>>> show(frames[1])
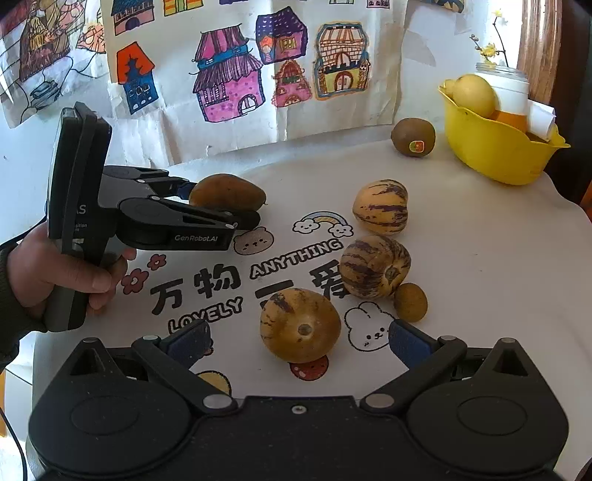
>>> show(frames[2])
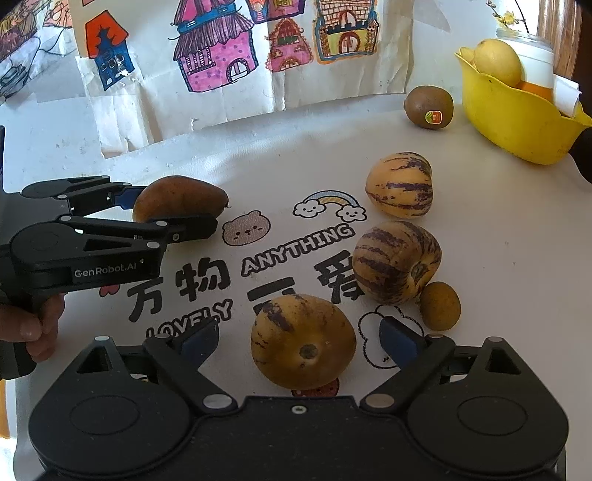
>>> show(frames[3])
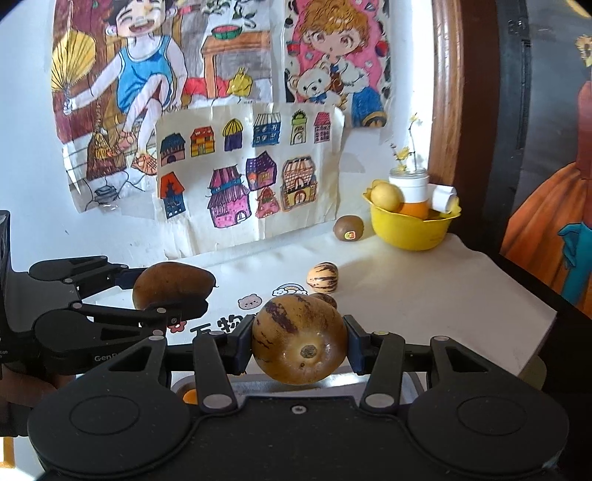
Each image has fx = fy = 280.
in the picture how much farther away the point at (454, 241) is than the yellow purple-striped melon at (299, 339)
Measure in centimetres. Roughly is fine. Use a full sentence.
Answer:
Taking the yellow purple-striped melon at (299, 339) as the reference, the point at (454, 241) is farther away by 46cm.
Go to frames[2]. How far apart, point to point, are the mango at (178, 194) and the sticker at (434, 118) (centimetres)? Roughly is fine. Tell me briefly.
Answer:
Straight-line distance, the mango at (178, 194) to the sticker at (434, 118): 29cm.
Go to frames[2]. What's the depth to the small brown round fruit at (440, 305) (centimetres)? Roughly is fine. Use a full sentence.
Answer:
Seen from the camera, the small brown round fruit at (440, 305) lies at a depth of 14cm.
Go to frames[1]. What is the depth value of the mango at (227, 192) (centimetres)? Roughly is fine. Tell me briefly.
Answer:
The mango at (227, 192) lies at roughly 25cm from the camera.
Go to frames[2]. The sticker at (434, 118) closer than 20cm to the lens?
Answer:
Nope.
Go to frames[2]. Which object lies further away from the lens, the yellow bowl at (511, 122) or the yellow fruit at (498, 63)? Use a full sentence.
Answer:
Of the yellow bowl at (511, 122) and the yellow fruit at (498, 63), the one with the larger depth is the yellow bowl.
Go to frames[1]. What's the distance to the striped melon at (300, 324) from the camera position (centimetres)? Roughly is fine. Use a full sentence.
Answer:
From where the picture was taken, the striped melon at (300, 324) is about 16cm away.
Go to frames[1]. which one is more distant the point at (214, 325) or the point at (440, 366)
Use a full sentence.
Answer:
Between the point at (214, 325) and the point at (440, 366), the more distant from the lens is the point at (214, 325).
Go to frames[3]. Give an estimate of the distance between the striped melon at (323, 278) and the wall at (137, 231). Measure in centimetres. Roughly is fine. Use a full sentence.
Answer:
The striped melon at (323, 278) and the wall at (137, 231) sit about 33cm from each other.
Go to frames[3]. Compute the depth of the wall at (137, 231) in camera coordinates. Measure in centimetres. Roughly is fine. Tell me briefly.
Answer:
The wall at (137, 231) lies at roughly 43cm from the camera.
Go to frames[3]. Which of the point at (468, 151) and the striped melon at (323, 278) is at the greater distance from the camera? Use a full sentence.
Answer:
Of the point at (468, 151) and the striped melon at (323, 278), the camera is farther from the point at (468, 151).
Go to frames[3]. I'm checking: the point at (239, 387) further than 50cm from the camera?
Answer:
Nope.
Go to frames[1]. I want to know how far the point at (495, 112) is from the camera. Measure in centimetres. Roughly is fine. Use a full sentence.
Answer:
The z-distance from the camera to the point at (495, 112) is 25cm.
